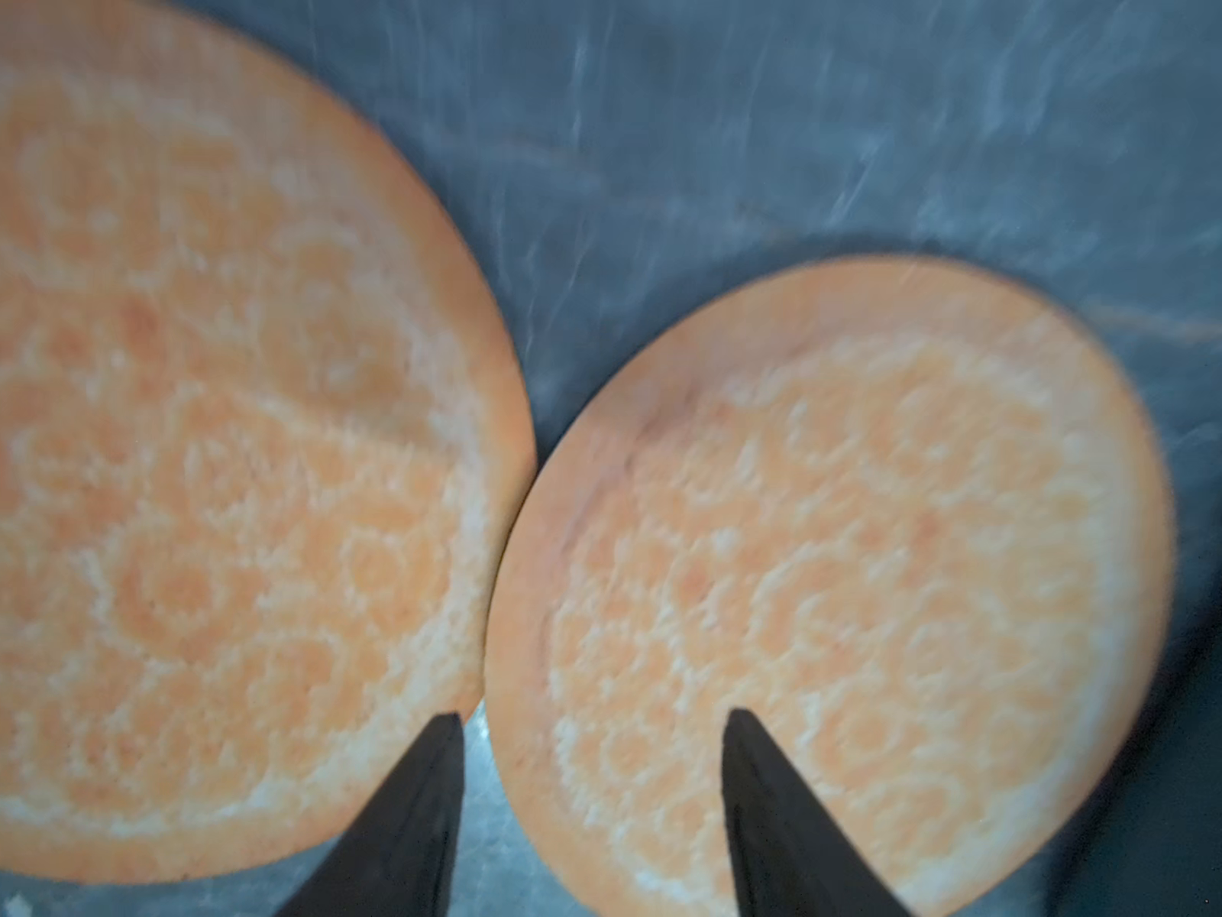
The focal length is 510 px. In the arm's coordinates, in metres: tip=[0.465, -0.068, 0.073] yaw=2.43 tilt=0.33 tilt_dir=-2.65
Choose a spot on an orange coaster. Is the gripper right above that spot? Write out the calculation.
Orange coaster: pixel (842, 526)
Where the gripper would land: (556, 614)
Offset right in the picture: about 0.085 m
Offset up in the picture: about 0.019 m
Picture right, in the arm's axes = (cos(yaw), sin(yaw)) = (cos(2.43), sin(2.43)) = (-0.757, 0.653)
Picture up, in the arm's axes = (-sin(yaw), cos(yaw)) = (-0.653, -0.757)
Move = offset right * picture right + offset up * picture up = 0.085 * (-0.757, 0.653) + 0.019 * (-0.653, -0.757) = (-0.077, 0.041) m
New position = tip + move = (0.465, -0.068) + (-0.077, 0.041) = (0.388, -0.027) m
Length of the move = sqrt((-0.077)^2 + 0.041^2) = 0.087 m
Lined up (within 0.02 m)? 0.087 >= 0.02, so no
